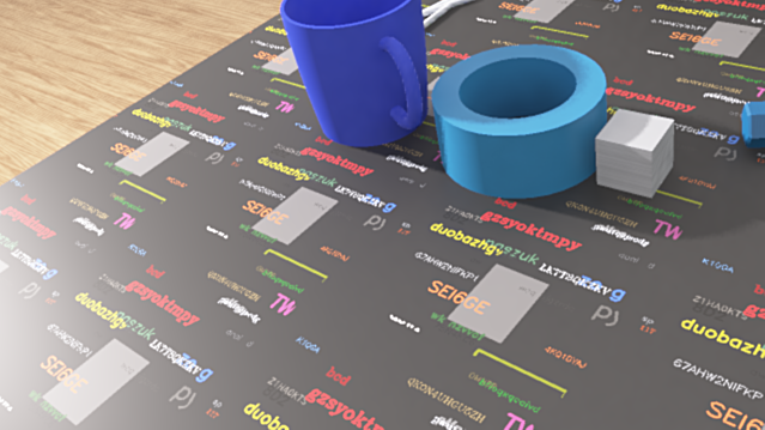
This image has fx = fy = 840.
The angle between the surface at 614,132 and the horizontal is 0°.
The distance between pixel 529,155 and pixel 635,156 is 61 mm.
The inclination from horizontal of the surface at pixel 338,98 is 85°.
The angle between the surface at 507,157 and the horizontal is 90°.
